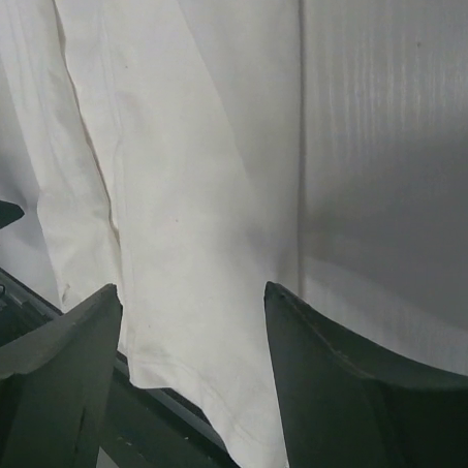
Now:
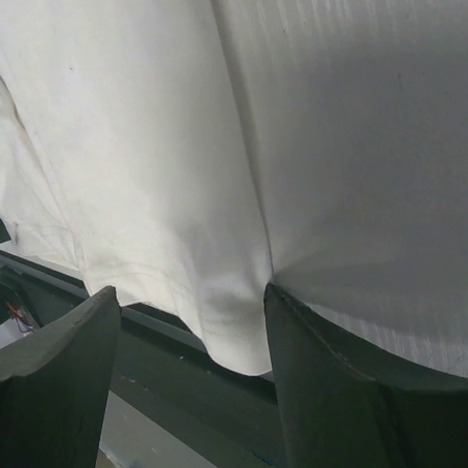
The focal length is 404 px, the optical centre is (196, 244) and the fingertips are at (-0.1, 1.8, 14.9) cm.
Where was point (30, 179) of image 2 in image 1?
[104, 265]
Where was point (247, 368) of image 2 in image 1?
out of view
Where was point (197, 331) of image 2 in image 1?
[219, 428]
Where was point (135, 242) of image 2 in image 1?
[182, 343]
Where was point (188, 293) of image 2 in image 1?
[218, 398]
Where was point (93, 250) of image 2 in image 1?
[144, 338]
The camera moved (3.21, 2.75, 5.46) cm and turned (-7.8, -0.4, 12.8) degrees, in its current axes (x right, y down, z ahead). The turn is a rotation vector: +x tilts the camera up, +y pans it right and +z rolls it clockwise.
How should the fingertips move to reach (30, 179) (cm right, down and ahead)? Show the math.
Same point in image 1: (104, 265)
Lens distortion: small
With the camera's turn undone = (104, 265) rotated by (7.8, 0.4, -12.8) degrees = (108, 230)
Shift in x = 108 - 30 = 78 px
Pixels from centre = 108 - 196 = -88 px
Depth = (focal length * move right - pixels from centre * move ahead) / shift = (404 * 3.21 - (-88) * 5.46) / 78 = (1296.84 - (-480.48)) / 78 = 1777.32 / 78 = 22.8 cm
Right of the camera = (x - centre x) * depth / focal length = (30 - 196) * 22.8 / 404 = -9.4 cm
Down from the camera = (y - centre y) * depth / focal length = (179 - 244) * 22.8 / 404 = -3.7 cm
From the fingertips = (right, down, depth) - fingertips = (-9.4, -3.7, 22.8) - (-0.1, 1.8, 14.9) = (-9.3, -5.5, 7.9) cm
If I closed now, would that point be between the fingertips? no
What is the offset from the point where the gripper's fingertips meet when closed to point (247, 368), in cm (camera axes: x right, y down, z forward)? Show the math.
Same point in image 1: out of view, so can't triangulate
Depth by eye: about 16.3 cm
Right of the camera = (x - centre x) * depth / focal length = (247 - 196) * 16.3 / 404 = 2.1 cm
Down from the camera = (y - centre y) * depth / focal length = (368 - 244) * 16.3 / 404 = 5.0 cm
From the fingertips = (right, down, depth) - fingertips = (2.1, 5.0, 16.3) - (-0.1, 1.8, 14.9) = (2.2, 3.2, 1.4) cm
If I closed now, would that point be between the fingertips? no
